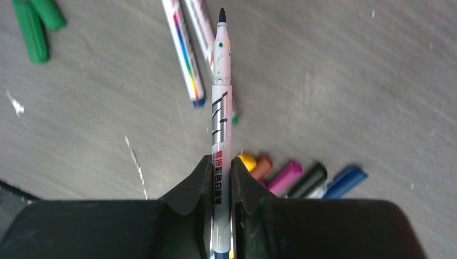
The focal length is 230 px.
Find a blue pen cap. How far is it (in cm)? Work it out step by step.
Pixel: (353, 175)
Edges: (337, 176), (348, 191)
Apparent size = sqrt((348 - 337)^2 + (191 - 176)^2) = 19 px
Actual size: about 1.5 cm
Distance from the camera = focal length * actual size / apparent size = 230 * 1.5 / 19 = 18.2 cm
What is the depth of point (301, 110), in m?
0.18
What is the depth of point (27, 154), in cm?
22.3
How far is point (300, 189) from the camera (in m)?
0.20
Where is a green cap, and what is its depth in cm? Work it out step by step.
Pixel: (27, 17)
Edges: (22, 33), (41, 27)
Apparent size = sqrt((41 - 22)^2 + (33 - 27)^2) = 20 px
Actual size: about 1.4 cm
Distance from the camera = focal length * actual size / apparent size = 230 * 1.4 / 20 = 16.1 cm
